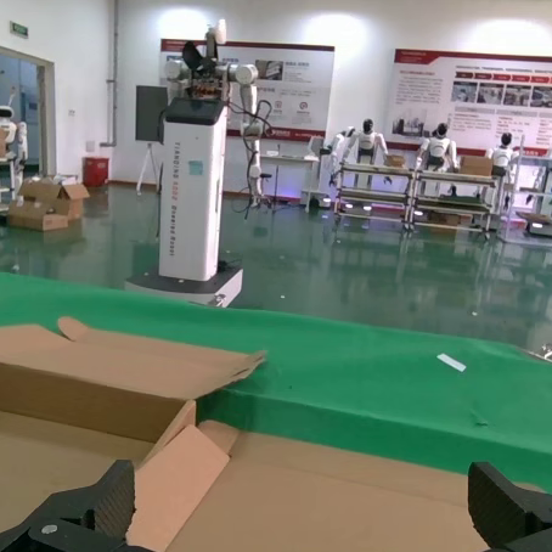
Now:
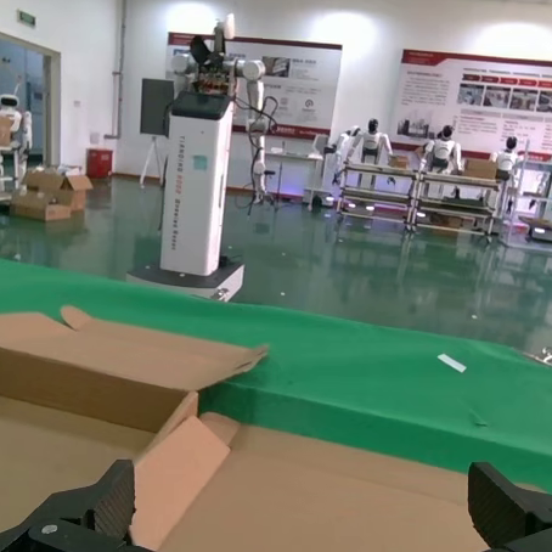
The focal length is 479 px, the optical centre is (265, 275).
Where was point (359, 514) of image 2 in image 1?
[360, 519]
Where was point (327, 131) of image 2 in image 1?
[322, 133]
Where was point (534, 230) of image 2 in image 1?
[532, 225]
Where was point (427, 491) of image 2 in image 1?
[428, 494]
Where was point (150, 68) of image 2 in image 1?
[143, 75]
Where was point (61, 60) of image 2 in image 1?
[55, 69]
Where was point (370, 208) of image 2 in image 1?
[367, 208]
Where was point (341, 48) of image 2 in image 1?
[333, 49]
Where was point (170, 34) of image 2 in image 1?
[163, 41]
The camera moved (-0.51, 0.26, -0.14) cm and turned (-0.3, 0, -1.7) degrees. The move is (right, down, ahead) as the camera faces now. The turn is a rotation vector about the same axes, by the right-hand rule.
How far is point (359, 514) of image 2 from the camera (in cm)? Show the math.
In image 1: (360, 519)
Lens distortion: small
Corrected for the turn = (360, 519) rotated by (0.3, 0, 1.7) degrees = (353, 519)
Parallax in x = 353 - 359 = -6 px, too small to triangulate
Depth ≈ 37.3 cm
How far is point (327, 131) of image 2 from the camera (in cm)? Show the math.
In image 1: (322, 133)
Lens distortion: small
Corrected for the turn = (322, 133) rotated by (0.3, 0, 1.7) degrees = (326, 132)
Parallax in x = 326 - 327 = -1 px, too small to triangulate
Depth ≈ 637.0 cm
